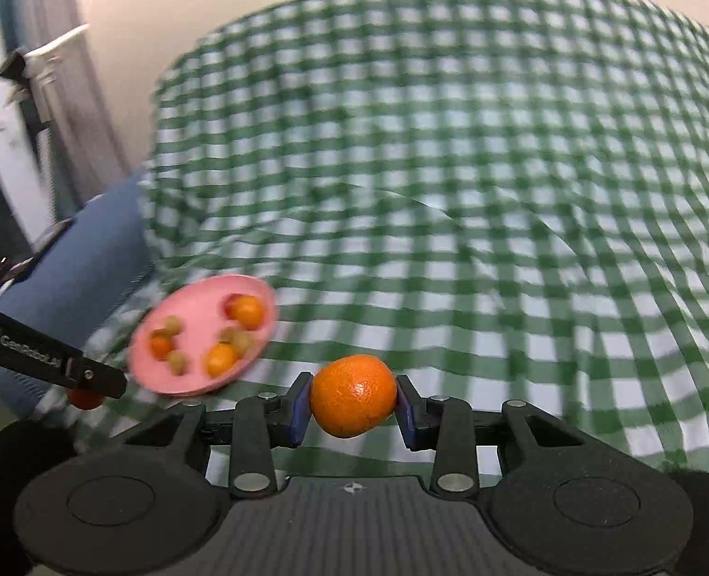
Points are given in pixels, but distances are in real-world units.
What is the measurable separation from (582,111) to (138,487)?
0.734 m

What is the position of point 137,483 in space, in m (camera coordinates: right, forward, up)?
(-0.041, 0.047, -0.036)

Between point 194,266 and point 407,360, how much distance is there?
1.264 feet

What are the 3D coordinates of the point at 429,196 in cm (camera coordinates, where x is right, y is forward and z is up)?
(12.0, 53.5, 14.8)

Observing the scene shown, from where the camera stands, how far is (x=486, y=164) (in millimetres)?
529

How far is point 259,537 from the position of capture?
4.1 centimetres

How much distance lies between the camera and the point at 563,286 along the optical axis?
349 millimetres

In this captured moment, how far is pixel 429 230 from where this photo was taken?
18.73 inches

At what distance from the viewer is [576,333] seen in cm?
28.7

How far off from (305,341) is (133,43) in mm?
1081

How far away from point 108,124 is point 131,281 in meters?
0.793

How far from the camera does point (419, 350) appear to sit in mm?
323

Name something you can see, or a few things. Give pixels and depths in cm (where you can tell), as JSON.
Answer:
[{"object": "plate", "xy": [192, 384], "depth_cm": 33.5}, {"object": "curtain", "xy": [58, 107]}, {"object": "small orange mandarin", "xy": [352, 395], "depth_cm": 11.6}]

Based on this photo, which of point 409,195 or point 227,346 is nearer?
point 227,346

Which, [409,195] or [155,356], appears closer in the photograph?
[155,356]

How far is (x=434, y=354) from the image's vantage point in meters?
0.314

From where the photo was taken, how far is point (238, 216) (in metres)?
0.624

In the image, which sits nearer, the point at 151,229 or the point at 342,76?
the point at 151,229
